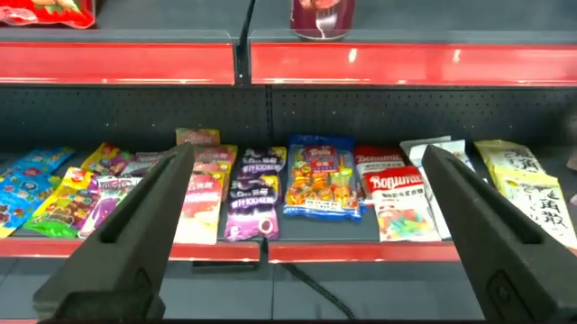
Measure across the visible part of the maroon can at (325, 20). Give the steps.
Real size ≈ 6.0 cm
Edges: (290, 20), (352, 20)
Apparent size = 352 - 290 = 62 px
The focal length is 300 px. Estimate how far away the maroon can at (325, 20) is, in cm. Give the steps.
Depth = focal length · real size / apparent size = 300 · 6.0 / 62 = 29.0 cm
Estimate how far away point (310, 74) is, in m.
0.298
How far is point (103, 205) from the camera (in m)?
0.630
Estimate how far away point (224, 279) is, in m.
0.927
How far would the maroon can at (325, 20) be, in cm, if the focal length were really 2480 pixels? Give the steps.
Depth = focal length · real size / apparent size = 2480 · 6.0 / 62 = 240.0 cm
